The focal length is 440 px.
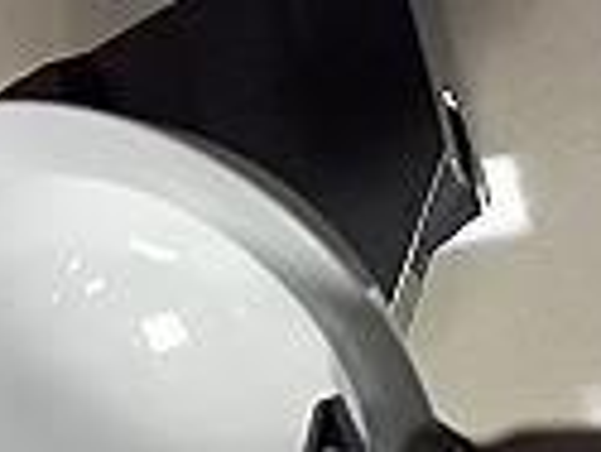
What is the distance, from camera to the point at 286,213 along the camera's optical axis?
0.12 metres

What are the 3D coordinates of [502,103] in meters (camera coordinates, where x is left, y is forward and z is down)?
(-0.283, 0.606, -0.172)

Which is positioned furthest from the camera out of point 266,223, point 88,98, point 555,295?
point 555,295

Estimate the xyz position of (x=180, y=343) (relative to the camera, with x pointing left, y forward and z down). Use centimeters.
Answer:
(4.6, 16.6, 4.5)

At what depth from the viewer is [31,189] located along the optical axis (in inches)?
5.72

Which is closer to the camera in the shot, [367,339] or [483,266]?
[367,339]

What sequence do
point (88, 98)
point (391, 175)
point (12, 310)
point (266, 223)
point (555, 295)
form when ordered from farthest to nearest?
point (555, 295) > point (88, 98) > point (391, 175) > point (12, 310) > point (266, 223)

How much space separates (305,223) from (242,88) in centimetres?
33.8

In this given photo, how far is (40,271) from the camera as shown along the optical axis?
6.44 inches

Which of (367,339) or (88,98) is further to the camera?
(88,98)

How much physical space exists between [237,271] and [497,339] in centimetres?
65.0

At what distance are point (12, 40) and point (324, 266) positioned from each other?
998 millimetres

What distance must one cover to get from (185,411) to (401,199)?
0.27 metres

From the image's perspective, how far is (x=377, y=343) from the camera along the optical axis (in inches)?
4.84

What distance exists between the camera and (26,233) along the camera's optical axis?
0.16 m

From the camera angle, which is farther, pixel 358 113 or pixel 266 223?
pixel 358 113

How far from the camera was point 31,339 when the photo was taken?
0.553 feet

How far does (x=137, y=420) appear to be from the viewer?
172 millimetres

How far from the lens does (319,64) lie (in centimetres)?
39.6

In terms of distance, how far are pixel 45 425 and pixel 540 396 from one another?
0.73 m

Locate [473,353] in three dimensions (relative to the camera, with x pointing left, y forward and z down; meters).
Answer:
(-0.281, 0.703, 0.207)

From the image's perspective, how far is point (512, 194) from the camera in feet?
2.07
